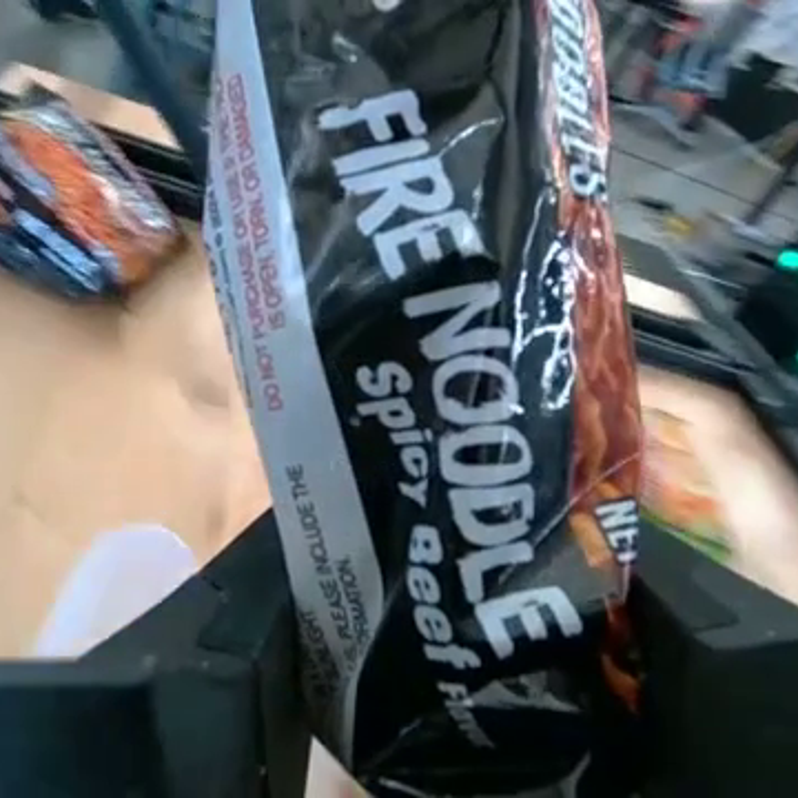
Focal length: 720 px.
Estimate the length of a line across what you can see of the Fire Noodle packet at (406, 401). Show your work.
Physical size: about 4.0 cm
Edge pixels: (254, 417), (636, 377)
Size in the image = sqrt((636 - 254)^2 + (417 - 377)^2) = 384 px
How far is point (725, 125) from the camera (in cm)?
433.1
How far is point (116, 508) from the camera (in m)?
0.330
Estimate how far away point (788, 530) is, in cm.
53.3
